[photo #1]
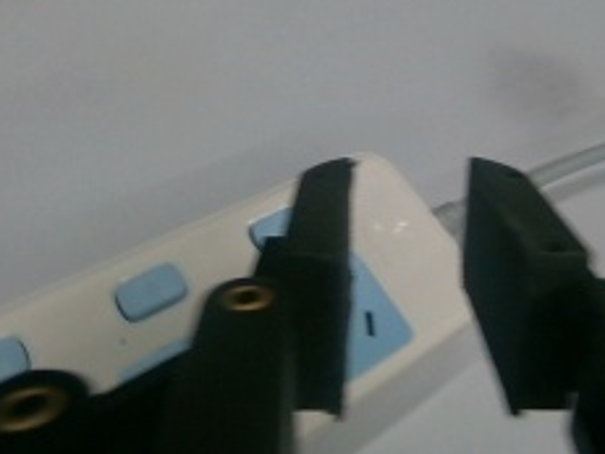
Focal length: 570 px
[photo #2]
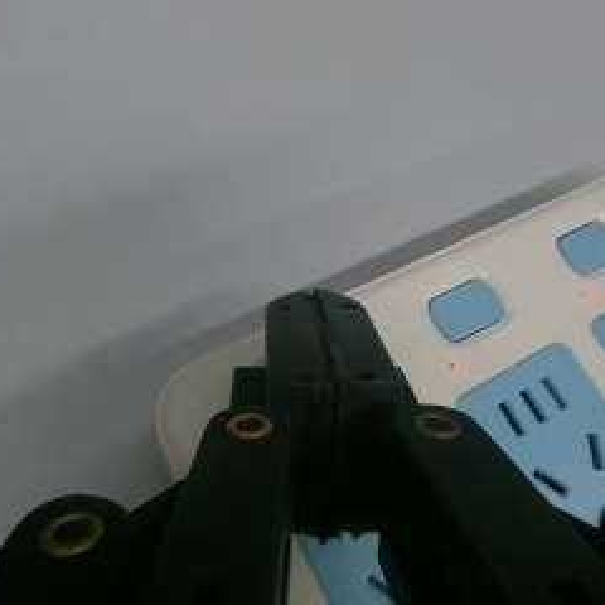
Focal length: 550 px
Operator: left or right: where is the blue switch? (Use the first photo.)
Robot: left
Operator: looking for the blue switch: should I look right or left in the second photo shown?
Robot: right
